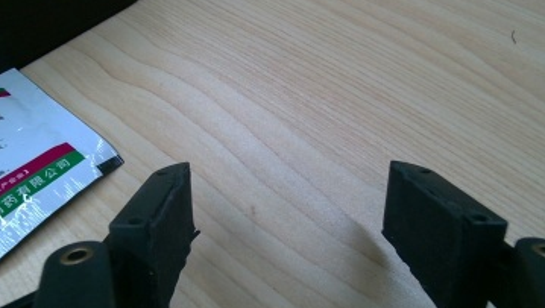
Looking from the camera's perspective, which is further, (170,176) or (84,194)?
(84,194)

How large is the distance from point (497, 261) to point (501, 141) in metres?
0.090

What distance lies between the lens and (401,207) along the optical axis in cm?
8.5

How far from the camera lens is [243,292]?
10.3cm

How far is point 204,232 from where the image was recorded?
11.3 centimetres

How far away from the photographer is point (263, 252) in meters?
0.110

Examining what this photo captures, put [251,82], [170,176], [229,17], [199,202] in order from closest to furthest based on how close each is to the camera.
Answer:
[170,176], [199,202], [251,82], [229,17]

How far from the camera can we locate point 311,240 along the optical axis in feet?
0.368

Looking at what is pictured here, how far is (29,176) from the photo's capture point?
0.116 meters

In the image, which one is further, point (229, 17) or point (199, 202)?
point (229, 17)

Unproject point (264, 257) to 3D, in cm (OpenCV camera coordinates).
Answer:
(-0.3, 3.4, 10.9)

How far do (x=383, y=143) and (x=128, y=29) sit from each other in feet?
0.462

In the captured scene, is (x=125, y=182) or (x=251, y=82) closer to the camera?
(x=125, y=182)

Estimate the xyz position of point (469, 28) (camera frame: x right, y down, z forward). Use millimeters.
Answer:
(102, -65, 174)

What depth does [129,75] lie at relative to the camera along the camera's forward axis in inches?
6.07

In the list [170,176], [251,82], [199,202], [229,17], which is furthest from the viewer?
[229,17]

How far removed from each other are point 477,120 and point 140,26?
6.62 inches

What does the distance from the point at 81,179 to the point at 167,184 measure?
0.060 metres

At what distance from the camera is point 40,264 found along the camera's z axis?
10.6 centimetres

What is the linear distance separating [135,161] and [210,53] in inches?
2.61

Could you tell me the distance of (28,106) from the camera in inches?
5.40

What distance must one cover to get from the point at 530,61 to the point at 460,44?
0.104ft

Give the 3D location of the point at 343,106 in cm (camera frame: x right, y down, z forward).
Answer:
(3.1, -2.0, 14.4)
